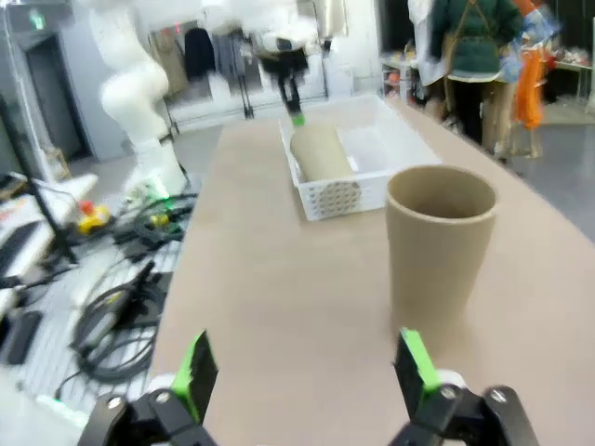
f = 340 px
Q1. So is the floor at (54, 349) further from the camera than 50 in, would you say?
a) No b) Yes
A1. a

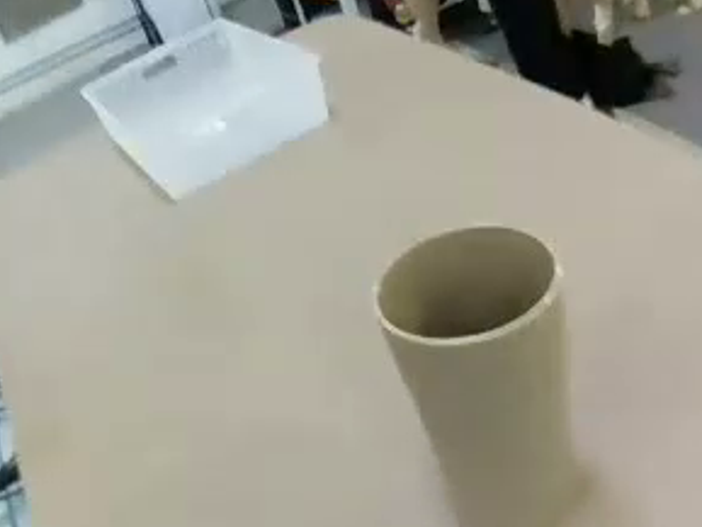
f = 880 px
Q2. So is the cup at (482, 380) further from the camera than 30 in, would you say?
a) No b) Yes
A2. a

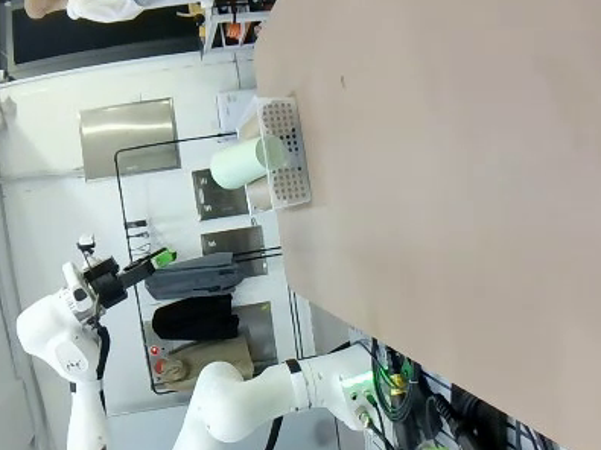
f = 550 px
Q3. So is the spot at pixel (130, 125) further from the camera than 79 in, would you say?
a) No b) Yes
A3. b

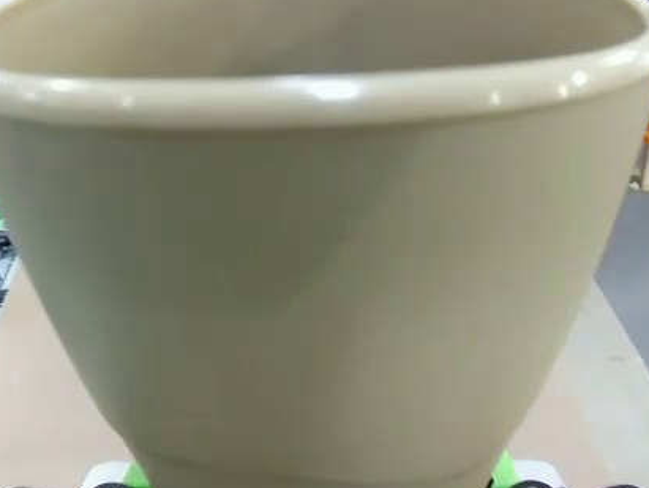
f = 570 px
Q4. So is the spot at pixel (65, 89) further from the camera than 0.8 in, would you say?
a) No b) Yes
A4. b

